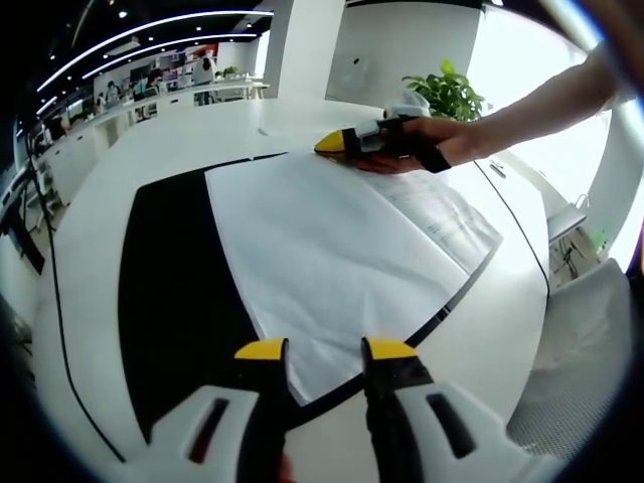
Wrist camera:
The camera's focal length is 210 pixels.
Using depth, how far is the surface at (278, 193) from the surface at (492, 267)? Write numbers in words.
Two hundred eighty-six millimetres.

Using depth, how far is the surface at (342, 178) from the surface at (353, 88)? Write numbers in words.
Three thousand three hundred thirty-two millimetres.

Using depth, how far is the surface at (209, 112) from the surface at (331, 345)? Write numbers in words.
Seven hundred ninety-seven millimetres.

